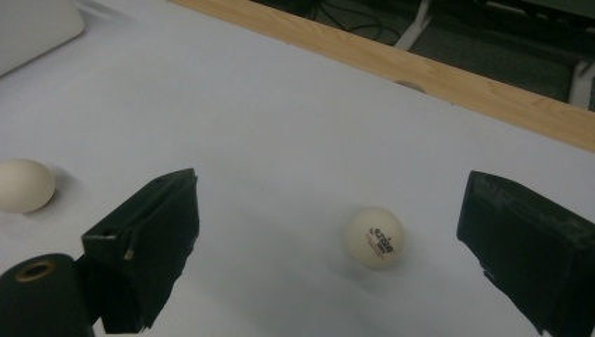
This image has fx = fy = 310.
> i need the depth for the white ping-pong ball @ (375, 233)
19.0 cm.
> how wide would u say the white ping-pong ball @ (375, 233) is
3.6 cm.
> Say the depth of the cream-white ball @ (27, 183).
21.1 cm.
